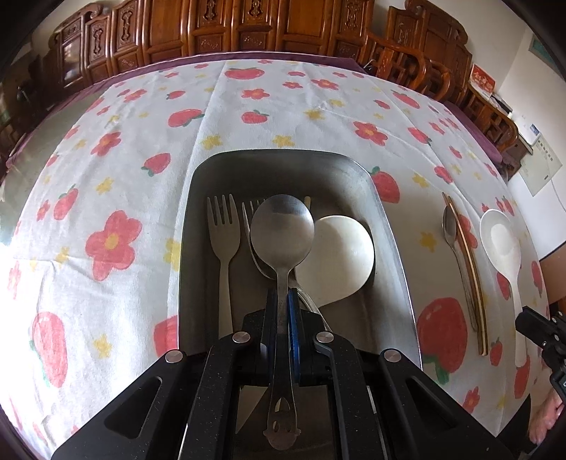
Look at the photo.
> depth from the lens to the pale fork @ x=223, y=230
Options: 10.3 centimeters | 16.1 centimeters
16.1 centimeters
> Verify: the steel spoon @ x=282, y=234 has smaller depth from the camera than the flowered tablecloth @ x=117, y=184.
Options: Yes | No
Yes
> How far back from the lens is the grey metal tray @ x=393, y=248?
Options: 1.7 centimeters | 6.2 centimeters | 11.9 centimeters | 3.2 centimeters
11.9 centimeters
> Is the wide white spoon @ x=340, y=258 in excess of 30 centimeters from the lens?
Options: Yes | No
No
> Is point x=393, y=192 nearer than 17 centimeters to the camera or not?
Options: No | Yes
No
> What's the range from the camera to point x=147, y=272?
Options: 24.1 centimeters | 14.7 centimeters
14.7 centimeters
